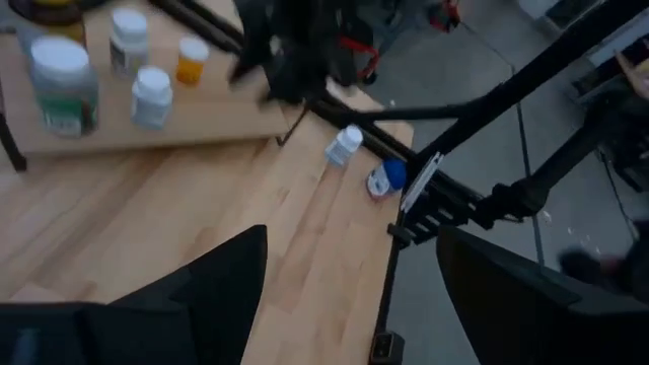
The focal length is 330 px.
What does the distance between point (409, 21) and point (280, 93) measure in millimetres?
3702

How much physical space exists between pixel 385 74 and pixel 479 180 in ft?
3.847

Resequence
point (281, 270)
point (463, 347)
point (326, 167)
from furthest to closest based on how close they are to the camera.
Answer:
point (463, 347) → point (326, 167) → point (281, 270)

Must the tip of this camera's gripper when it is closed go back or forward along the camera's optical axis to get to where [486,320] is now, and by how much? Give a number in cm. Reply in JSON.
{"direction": "back", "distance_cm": 2.9}

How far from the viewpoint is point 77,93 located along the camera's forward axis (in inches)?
15.02

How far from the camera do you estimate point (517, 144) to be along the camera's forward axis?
342.4cm

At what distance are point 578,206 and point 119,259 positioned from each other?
13.576 feet

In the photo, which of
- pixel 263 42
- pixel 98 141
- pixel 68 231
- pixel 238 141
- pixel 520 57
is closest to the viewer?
pixel 263 42

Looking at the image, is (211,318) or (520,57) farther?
(520,57)

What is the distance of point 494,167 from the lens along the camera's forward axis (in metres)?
2.918

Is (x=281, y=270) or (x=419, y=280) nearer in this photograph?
(x=281, y=270)

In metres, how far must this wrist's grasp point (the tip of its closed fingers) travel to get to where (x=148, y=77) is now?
0.446

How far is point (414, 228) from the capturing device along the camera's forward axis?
37.65 inches

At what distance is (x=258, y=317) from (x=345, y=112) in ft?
1.578

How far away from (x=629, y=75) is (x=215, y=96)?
6019 mm

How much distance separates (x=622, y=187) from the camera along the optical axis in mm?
4352

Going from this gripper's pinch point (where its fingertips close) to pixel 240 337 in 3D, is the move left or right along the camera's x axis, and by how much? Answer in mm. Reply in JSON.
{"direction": "left", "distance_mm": 32}

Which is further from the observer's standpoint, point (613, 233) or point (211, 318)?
point (613, 233)

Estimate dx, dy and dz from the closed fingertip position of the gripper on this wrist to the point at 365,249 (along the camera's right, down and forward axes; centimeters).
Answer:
(6.6, 10.8, 54.0)

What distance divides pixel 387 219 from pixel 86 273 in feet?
1.764

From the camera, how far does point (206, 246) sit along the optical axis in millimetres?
500

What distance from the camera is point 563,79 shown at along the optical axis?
552.1 cm

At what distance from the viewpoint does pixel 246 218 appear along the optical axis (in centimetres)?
55.6

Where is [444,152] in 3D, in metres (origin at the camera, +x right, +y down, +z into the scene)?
(0.268, -0.076, 0.745)

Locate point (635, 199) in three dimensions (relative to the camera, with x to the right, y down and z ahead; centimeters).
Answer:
(416.0, 18.1, 438.3)

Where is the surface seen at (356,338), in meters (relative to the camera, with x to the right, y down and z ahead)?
(0.050, 0.256, 0.551)

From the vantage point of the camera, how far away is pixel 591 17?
48.6cm
